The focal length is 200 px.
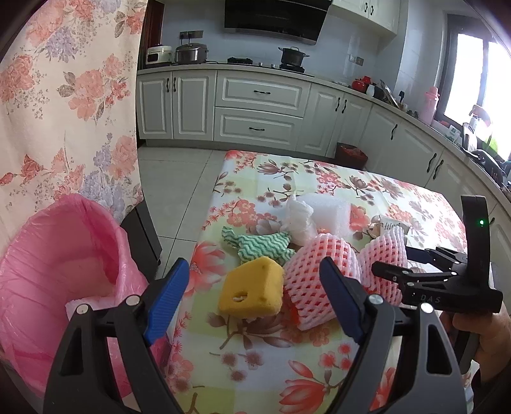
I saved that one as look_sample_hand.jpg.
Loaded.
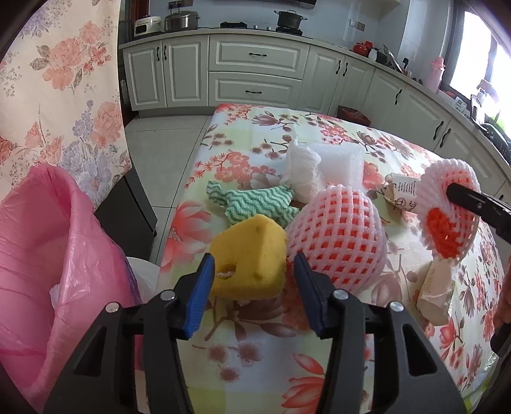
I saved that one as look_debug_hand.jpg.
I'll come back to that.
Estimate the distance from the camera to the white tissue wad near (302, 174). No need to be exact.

Approximately 19 cm.

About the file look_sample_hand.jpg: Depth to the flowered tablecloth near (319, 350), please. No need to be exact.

16 cm, roughly.

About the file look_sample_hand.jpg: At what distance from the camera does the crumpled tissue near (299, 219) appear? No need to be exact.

The camera is 24 cm from the crumpled tissue near (299, 219).

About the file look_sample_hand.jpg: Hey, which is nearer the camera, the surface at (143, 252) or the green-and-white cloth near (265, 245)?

The green-and-white cloth near (265, 245), by the look of it.

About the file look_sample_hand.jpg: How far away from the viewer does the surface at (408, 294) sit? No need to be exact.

Somewhere near 12 cm.

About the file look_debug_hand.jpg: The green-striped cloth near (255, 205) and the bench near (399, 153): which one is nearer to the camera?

The green-striped cloth is closest.

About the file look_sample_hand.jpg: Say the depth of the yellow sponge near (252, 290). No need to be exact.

About 16 cm from the camera.

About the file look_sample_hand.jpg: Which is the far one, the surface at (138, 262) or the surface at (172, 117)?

The surface at (172, 117) is the farther one.

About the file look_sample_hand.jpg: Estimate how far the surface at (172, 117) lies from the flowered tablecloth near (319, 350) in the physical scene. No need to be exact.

My estimate is 180 cm.

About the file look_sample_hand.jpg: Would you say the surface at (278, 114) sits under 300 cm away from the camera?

Yes

